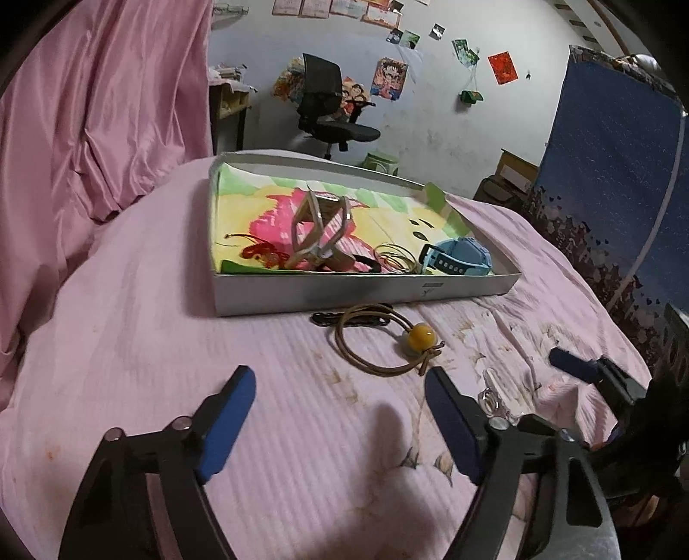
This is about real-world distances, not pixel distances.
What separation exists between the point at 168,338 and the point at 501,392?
0.23m

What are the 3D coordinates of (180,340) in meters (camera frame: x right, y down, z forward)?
(-0.089, 0.022, 0.128)

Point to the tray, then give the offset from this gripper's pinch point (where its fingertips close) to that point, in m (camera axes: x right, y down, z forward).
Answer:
(366, 293), offset (0.019, -0.039, 0.053)

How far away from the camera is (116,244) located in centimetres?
17.0

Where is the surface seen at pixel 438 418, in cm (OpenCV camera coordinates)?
(4.0, 4.8, 9.5)

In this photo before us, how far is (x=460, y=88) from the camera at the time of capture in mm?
1573

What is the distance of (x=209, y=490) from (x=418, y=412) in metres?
0.11

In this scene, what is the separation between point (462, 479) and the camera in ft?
0.32

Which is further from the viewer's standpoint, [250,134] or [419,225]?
[250,134]

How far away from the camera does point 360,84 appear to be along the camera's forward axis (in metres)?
1.52

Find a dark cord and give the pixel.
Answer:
(327, 320)

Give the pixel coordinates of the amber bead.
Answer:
(420, 335)

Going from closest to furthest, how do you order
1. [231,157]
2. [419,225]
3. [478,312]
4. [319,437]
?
[319,437] < [478,312] < [231,157] < [419,225]

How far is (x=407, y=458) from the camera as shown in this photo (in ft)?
0.33

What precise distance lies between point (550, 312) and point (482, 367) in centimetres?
20.8

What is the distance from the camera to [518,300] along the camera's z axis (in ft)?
0.91

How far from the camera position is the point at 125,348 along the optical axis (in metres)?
0.11

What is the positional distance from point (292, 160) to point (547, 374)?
403mm

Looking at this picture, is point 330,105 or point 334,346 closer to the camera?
point 334,346

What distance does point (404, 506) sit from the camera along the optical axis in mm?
83
